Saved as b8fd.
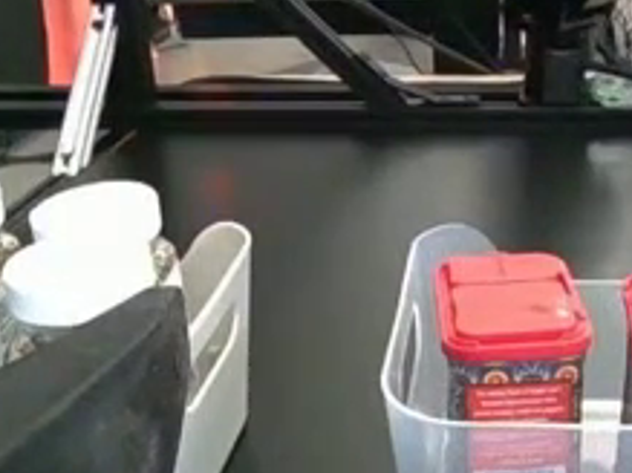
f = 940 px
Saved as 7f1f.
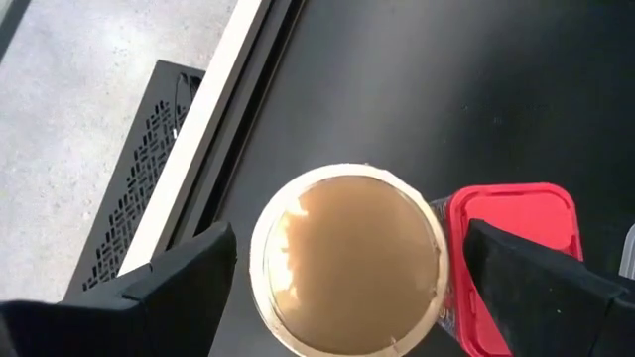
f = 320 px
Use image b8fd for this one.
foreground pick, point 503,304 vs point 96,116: Point 503,304
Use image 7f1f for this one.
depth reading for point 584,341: 6 centimetres
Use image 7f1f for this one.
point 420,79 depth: 23 centimetres
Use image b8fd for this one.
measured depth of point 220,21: 106 centimetres
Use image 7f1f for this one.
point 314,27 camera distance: 24 centimetres
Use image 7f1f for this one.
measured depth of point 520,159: 21 centimetres
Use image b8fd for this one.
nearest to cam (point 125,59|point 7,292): Point 7,292
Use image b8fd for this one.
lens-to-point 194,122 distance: 77 centimetres
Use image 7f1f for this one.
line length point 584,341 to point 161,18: 139 centimetres
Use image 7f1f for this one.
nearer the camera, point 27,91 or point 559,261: Point 559,261
